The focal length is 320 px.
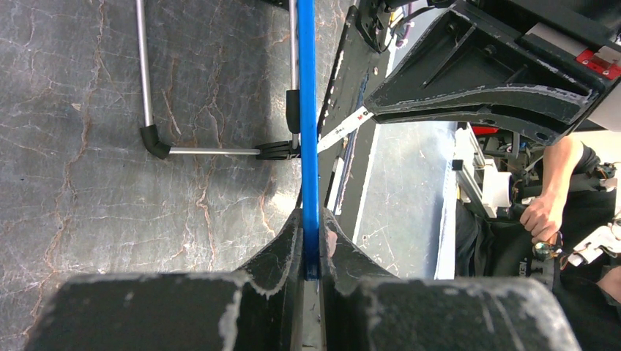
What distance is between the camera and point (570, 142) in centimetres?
80.3

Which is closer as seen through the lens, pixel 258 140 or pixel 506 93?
pixel 506 93

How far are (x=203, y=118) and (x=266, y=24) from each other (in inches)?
4.79

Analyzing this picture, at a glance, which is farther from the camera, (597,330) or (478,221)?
(478,221)

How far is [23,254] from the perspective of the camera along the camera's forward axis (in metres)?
0.17

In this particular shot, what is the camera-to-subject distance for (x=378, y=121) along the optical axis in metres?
0.23

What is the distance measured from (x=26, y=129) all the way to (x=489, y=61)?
27.1 cm

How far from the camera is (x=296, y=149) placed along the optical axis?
0.33 m

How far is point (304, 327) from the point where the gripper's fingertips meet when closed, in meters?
0.09

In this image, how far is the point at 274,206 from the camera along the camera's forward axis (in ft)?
1.05

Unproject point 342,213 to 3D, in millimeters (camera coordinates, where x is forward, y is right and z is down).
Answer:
(410, 35, 47)

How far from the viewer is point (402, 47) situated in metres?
0.55

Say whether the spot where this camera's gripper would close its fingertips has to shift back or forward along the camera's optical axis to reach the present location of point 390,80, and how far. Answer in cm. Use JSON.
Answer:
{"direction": "forward", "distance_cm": 6.5}

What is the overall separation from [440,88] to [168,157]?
0.643 feet

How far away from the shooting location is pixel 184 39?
0.24 m

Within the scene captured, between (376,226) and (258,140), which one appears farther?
(376,226)

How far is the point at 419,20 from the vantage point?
0.62 meters

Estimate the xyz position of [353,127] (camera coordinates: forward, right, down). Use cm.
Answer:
(22.8, 2.8, -3.5)

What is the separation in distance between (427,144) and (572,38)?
0.50 meters

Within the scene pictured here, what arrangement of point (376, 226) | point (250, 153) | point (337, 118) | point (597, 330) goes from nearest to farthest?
1. point (250, 153)
2. point (337, 118)
3. point (376, 226)
4. point (597, 330)

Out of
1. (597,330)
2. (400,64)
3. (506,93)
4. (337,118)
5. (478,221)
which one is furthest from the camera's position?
(478,221)

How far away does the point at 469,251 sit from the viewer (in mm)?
1051

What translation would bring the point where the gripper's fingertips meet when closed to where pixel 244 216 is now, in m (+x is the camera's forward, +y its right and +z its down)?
(0.141, -0.062, 0.018)

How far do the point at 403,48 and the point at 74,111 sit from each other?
51.3 cm

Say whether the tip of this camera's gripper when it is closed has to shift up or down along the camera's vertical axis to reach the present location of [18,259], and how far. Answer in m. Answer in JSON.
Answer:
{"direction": "down", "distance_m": 0.026}

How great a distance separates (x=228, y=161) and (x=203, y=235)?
0.07 metres

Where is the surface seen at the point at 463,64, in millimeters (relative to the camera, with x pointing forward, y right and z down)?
(199, 94, -71)
